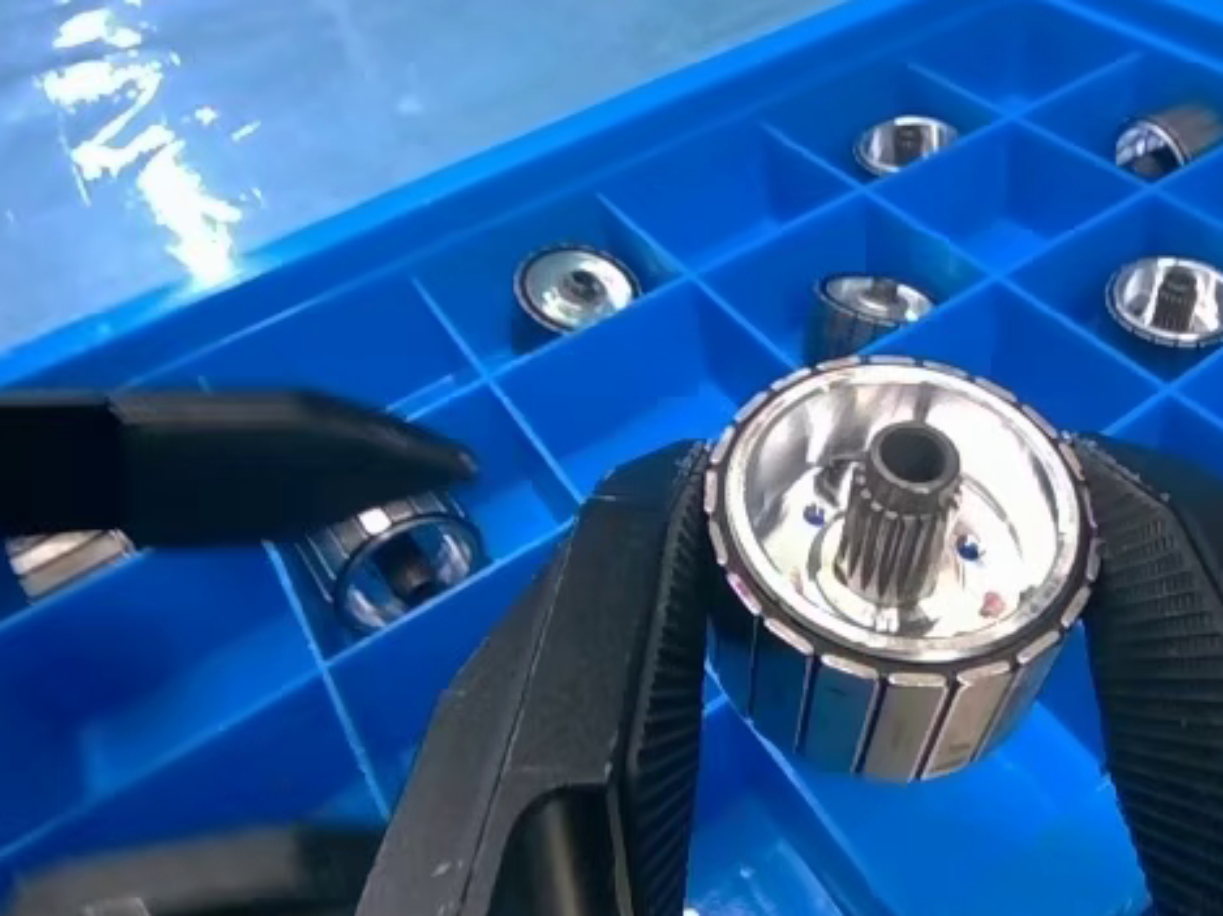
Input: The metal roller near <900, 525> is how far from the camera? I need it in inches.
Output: Depth: 3.3 in.
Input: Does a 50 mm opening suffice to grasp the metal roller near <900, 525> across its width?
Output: yes
